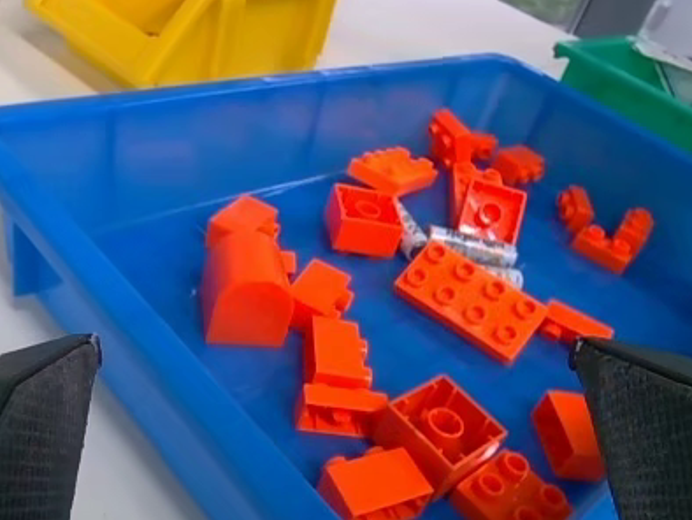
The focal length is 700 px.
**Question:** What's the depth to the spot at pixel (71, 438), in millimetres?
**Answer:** Around 86mm

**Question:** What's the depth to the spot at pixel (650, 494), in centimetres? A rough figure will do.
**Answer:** Around 8cm

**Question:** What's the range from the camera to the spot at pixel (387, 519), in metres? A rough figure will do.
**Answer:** Around 0.22m

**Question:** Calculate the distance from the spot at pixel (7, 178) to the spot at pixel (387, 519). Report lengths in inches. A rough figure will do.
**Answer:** Around 6in

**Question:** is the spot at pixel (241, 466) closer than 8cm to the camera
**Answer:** No

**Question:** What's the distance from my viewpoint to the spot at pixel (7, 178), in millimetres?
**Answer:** Around 216mm

